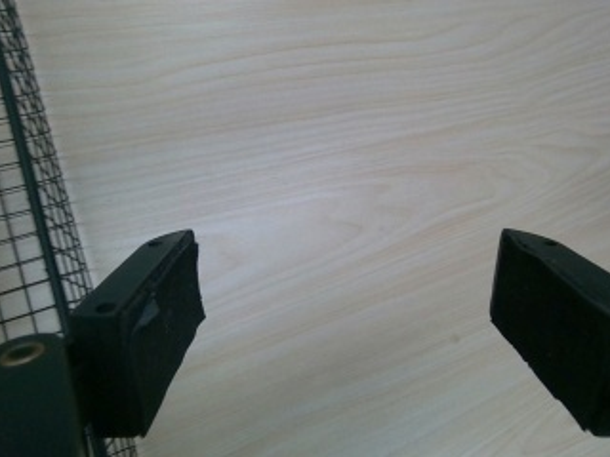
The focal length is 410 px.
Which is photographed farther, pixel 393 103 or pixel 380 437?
pixel 393 103

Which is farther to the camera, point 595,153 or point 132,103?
point 595,153

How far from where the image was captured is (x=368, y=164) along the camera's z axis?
27.5cm

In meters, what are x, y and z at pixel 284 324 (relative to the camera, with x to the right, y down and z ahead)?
(-0.011, 0.054, 0.232)

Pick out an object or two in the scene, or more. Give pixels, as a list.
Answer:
- basket wall (23,189)

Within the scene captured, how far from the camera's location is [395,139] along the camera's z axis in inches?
11.29

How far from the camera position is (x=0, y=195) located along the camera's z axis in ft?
0.68

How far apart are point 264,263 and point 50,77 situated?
6.25 inches

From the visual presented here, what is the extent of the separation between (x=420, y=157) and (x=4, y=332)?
0.26m

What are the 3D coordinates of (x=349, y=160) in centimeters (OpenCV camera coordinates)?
(2.9, -4.4, 27.2)

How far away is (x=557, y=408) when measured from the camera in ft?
0.88

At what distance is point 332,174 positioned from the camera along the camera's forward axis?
0.27m

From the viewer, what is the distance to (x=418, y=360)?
0.25 metres

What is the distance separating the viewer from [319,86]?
279mm

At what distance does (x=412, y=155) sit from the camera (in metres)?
0.29

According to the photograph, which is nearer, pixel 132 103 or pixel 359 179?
pixel 132 103

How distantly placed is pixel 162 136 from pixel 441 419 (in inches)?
9.22

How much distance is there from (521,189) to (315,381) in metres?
0.21
